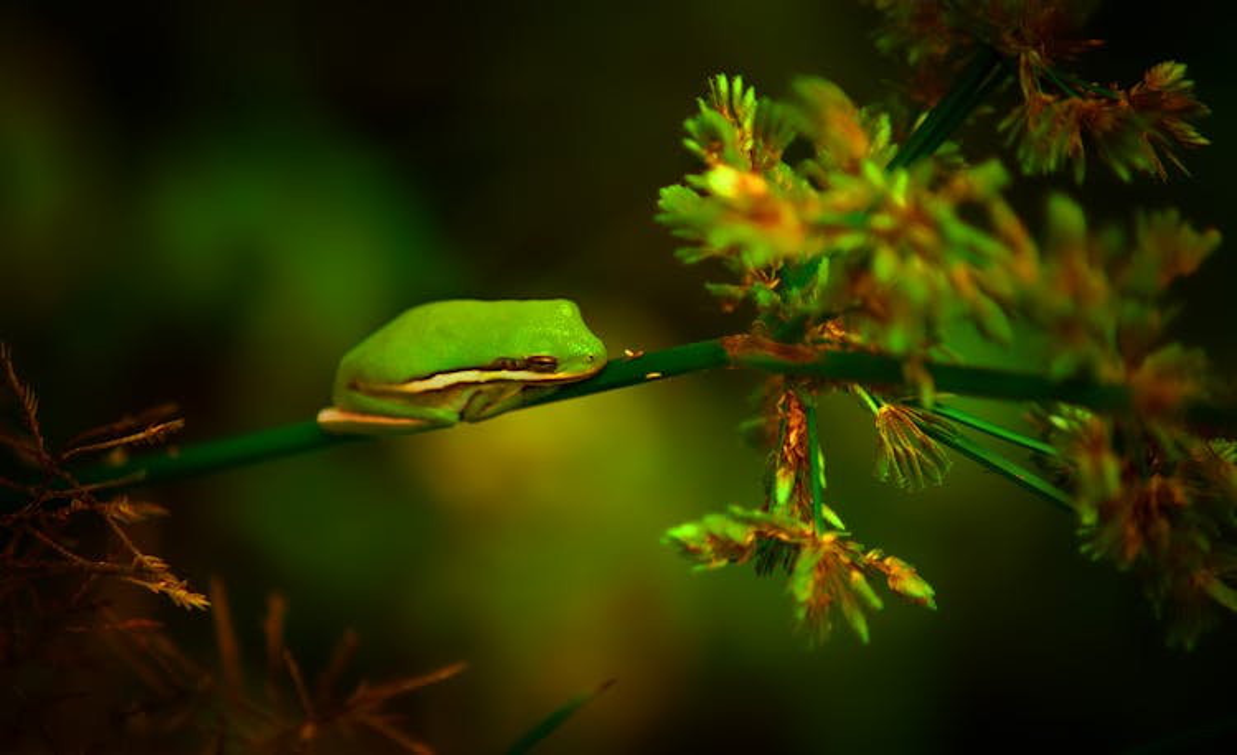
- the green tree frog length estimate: 41 mm
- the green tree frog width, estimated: 18 mm
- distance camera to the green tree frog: 175 mm
